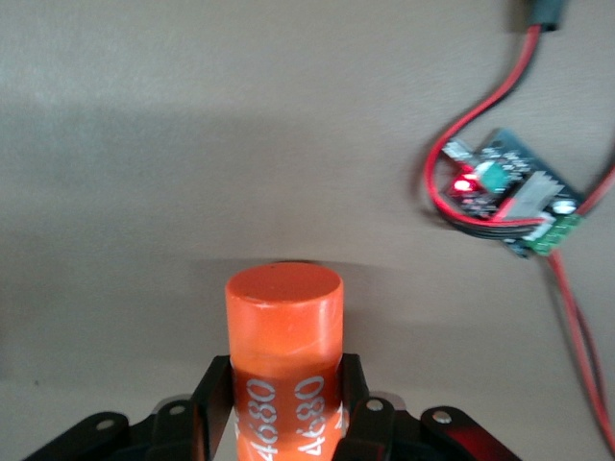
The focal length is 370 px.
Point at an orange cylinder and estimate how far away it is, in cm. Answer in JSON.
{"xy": [284, 306], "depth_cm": 12.5}
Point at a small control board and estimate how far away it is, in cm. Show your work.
Location: (504, 182)
Edge pixels: (452, 139), (561, 240)
Size in pixels = √((561 − 452)² + (240 − 139)²) = 149 px
True size ≈ 6.3 cm
Distance = focal length × true size / size in pixels = 370 × 6.3 / 149 = 15.6 cm
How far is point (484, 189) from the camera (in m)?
0.16
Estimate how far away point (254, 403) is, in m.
0.14
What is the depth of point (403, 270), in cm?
17.1
